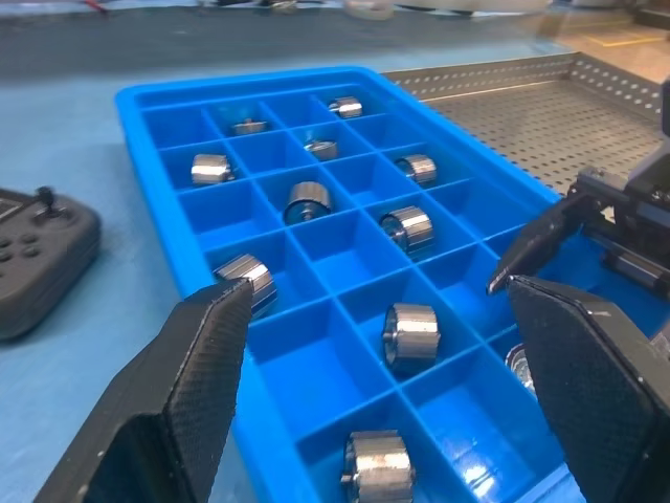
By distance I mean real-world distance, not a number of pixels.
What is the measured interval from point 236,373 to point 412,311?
5.31 inches

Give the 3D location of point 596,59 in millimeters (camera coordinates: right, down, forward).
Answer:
(380, -283, 589)

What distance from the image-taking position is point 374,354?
0.19m

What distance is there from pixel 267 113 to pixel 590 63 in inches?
20.67

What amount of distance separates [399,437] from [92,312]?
178 mm

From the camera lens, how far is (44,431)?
181 mm

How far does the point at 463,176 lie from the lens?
0.32 m

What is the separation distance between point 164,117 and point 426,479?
1.009 ft

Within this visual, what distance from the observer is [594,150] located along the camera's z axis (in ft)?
1.48

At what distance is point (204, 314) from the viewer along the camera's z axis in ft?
0.25

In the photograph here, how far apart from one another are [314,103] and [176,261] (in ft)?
0.79

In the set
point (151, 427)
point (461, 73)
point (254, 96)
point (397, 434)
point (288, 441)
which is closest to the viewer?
point (151, 427)

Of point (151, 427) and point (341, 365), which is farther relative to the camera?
point (341, 365)

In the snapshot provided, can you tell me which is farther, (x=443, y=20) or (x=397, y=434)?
(x=443, y=20)

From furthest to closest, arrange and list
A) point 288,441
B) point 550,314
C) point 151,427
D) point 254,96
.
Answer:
point 254,96 > point 288,441 > point 550,314 > point 151,427

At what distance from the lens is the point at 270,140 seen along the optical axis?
32.7 cm

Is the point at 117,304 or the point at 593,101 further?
the point at 593,101

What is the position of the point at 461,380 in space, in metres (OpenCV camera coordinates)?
(0.065, 0.065, 0.209)

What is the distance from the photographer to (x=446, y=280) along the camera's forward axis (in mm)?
256

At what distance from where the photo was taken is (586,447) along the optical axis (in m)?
0.07

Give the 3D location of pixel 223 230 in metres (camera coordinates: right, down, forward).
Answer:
(-0.076, -0.016, 0.280)

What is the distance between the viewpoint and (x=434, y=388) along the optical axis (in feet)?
0.65

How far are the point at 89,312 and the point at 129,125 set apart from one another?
0.13m
